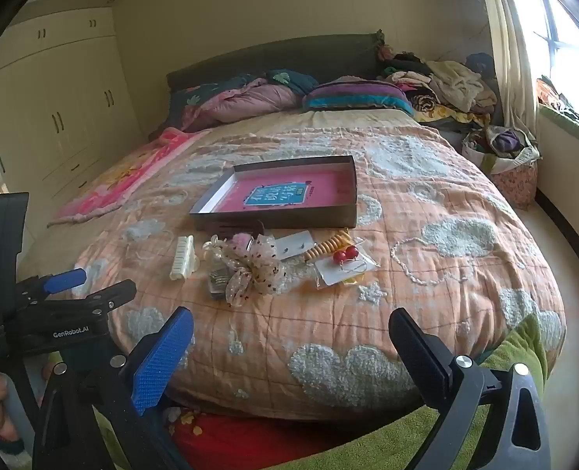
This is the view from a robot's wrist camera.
Could you check if the point at (215,170) is closer to the camera than 2000mm? Write 1 for yes and 0 for no. -> 1
I need the actual distance from the point at (390,245) to the point at (215,170), not the on-screen one. [mm] -> 555mm.
What is the depth value of the point at (315,330)? [mm] -> 258mm.
I need to know: is the point at (390,245) over 100mm from the camera? Write 1 for yes and 0 for no. -> 1
In three-dimensional space, how far apart are the point at (181,82) and the point at (161,233)? [mm] -> 2376mm.
Relative to the camera, is the point at (306,426) farther off than the point at (351,56)? Write 1 for yes and 0 for no. -> 0
please estimate depth for the point at (181,82)
[mm] -> 1967mm.
